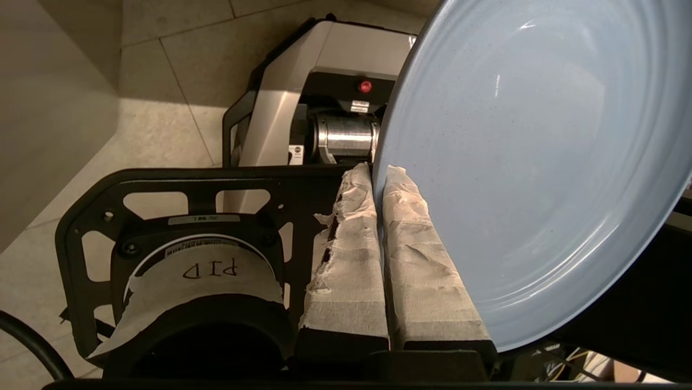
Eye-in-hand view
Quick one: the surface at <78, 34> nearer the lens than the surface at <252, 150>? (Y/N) Y
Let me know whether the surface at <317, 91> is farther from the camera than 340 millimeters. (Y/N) Y
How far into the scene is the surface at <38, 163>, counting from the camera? 414 millimeters
